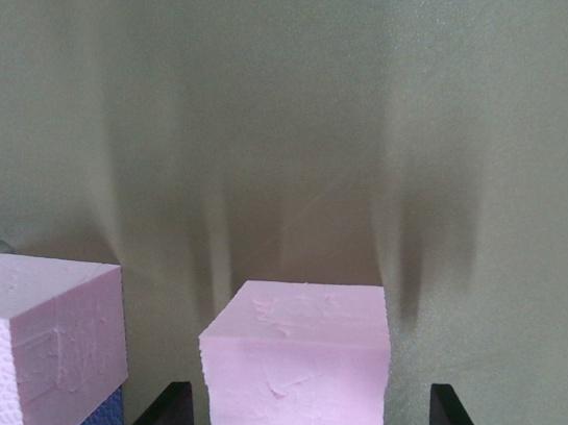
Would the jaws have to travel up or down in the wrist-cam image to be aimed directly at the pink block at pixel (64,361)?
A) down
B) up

B

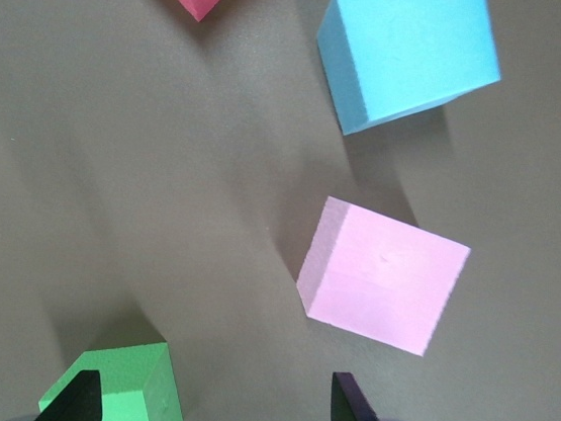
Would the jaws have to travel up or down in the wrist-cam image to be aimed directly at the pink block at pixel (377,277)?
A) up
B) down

A

